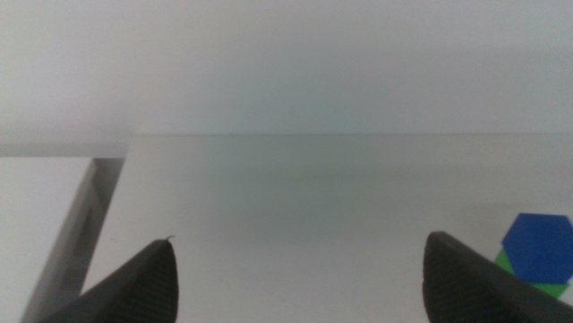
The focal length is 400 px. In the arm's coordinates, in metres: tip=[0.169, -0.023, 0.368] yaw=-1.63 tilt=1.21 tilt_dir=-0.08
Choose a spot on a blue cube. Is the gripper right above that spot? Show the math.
Blue cube: at (537, 248)
Where the gripper would land: below the picture
Gap right in the picture ≈ 0.244 m
Gap up in the picture ≈ 0.156 m
Picture right, in the arm's axes = (cos(yaw), sin(yaw)) = (cos(-1.63), sin(-1.63)) = (-0.059, -0.998)
Picture up, in the arm's axes = (-sin(yaw), cos(yaw)) = (0.998, -0.059)
Move = gap right × picture right + gap up × picture up = 0.244 × (-0.059, -0.998) + 0.156 × (0.998, -0.059) = (0.141, -0.253) m
Goal = tip + move = (0.169, -0.023) + (0.141, -0.253) = (0.310, -0.276) m
Length of the move = √(0.141² + (-0.253)²) = 0.290 m
Lined up (within 0.02 m)? 0.290 ≥ 0.02, so no
